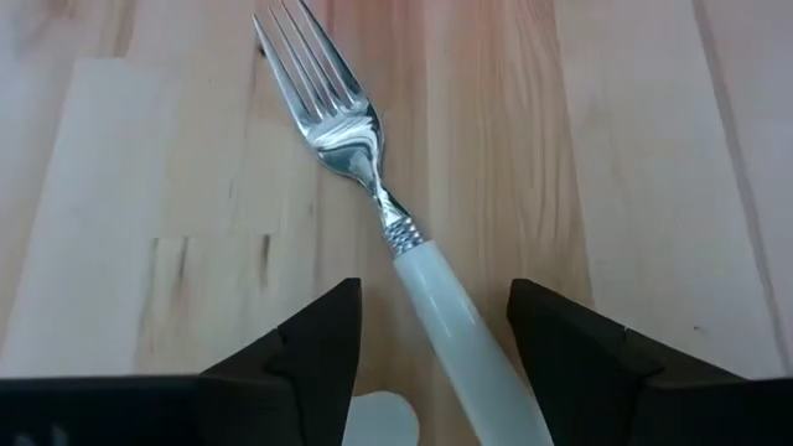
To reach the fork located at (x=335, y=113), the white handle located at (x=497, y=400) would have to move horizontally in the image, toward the left.
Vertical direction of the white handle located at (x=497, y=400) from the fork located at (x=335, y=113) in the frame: down
